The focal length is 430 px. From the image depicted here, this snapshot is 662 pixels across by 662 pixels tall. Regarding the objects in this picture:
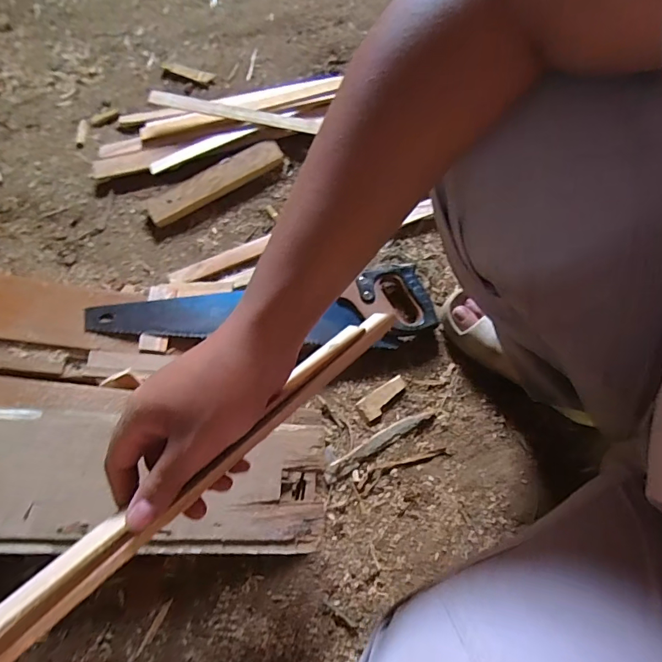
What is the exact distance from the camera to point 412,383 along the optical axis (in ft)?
2.195

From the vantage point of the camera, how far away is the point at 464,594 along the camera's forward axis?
27.2 cm

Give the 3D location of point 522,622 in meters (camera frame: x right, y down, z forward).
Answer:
(0.111, 0.169, 0.250)

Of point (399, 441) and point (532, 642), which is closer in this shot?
point (532, 642)

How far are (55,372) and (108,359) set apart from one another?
0.220 feet

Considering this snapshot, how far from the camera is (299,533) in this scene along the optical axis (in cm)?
46.4

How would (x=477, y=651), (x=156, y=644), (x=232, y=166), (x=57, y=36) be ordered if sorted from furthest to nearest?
1. (x=57, y=36)
2. (x=232, y=166)
3. (x=156, y=644)
4. (x=477, y=651)

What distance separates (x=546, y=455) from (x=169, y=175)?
77.4cm

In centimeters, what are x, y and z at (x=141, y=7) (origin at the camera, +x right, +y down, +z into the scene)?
(-39.1, -66.9, 89.1)

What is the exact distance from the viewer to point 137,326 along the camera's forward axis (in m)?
0.614

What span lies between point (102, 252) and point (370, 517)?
0.611 metres

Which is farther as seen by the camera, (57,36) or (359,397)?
(57,36)

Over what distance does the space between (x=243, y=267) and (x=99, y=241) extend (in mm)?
254

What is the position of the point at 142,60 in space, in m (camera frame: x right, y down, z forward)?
(-0.375, -0.538, 0.857)

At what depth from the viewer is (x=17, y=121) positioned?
2.665 ft

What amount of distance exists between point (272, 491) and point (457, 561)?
0.305 metres

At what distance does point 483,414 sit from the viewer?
65.9 cm

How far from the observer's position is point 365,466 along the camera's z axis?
629 millimetres

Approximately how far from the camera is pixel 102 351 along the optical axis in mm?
601

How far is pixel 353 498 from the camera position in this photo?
61.8 centimetres

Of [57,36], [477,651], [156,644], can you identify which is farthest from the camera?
[57,36]

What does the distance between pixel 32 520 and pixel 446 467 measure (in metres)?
0.509

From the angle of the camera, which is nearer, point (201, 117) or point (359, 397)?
point (359, 397)
